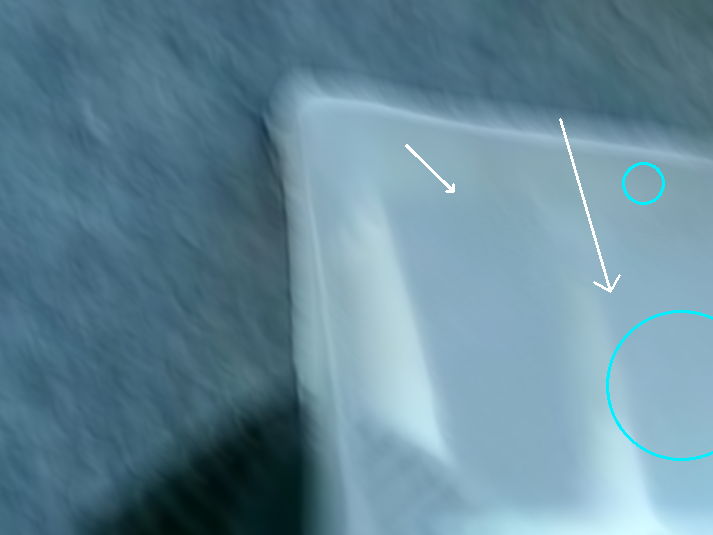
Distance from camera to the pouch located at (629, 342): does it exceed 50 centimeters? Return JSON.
{"value": false}
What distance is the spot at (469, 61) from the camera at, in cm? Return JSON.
{"value_cm": 27.8}
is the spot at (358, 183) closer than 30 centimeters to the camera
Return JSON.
{"value": true}
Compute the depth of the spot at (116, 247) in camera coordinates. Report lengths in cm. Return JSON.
{"value_cm": 25.6}
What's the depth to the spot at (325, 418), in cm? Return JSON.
{"value_cm": 13.7}
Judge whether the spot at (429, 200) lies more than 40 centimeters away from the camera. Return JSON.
{"value": false}
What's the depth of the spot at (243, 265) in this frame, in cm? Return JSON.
{"value_cm": 25.9}
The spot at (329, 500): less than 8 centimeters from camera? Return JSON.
{"value": false}
